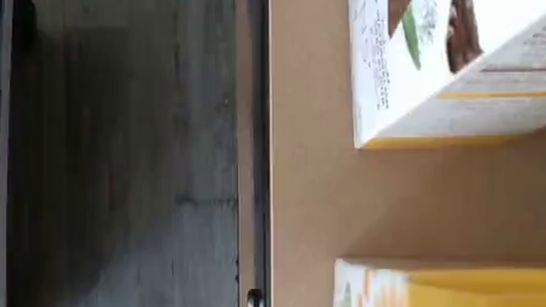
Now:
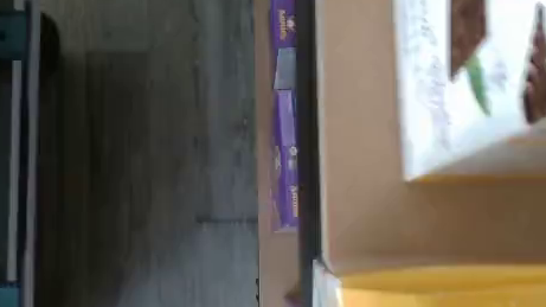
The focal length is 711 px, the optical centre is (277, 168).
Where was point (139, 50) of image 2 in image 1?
[118, 28]
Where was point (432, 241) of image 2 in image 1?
[384, 210]
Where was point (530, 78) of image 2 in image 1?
[452, 22]
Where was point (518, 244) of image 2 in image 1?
[471, 214]
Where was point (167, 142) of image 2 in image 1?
[147, 122]
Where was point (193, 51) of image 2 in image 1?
[174, 30]
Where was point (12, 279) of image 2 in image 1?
out of view
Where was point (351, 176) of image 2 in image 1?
[300, 143]
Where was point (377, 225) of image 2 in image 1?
[327, 194]
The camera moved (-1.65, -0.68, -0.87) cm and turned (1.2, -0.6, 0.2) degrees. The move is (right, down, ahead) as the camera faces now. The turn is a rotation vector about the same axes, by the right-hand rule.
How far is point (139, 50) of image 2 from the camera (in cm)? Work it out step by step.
In image 1: (118, 28)
Lens distortion: small
With the camera's turn undone = (118, 28) rotated by (-1.2, 0.6, -0.2) degrees = (126, 44)
Parallax in x = 126 - 139 = -13 px
Pixels from centre = 126 - 277 = -151 px
Depth = (focal length × move right - pixels from centre × move ahead) / parallax = (711 × (-1.65) - (-151) × (-0.87)) / (-13) = (-1173.15 - 131.37) / (-13) = -1304.52 / (-13) = 100.3 cm
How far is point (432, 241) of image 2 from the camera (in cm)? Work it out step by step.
In image 1: (384, 210)
Lens distortion: small
With the camera's turn undone = (384, 210) rotated by (-1.2, 0.6, -0.2) degrees = (392, 225)
Parallax in x = 392 - 432 = -40 px
Pixels from centre = 392 - 277 = 115 px
Depth = (focal length × move right - pixels from centre × move ahead) / parallax = (711 × (-1.65) - 115 × (-0.87)) / (-40) = (-1173.15 - (-100.05)) / (-40) = -1073.1 / (-40) = 26.8 cm
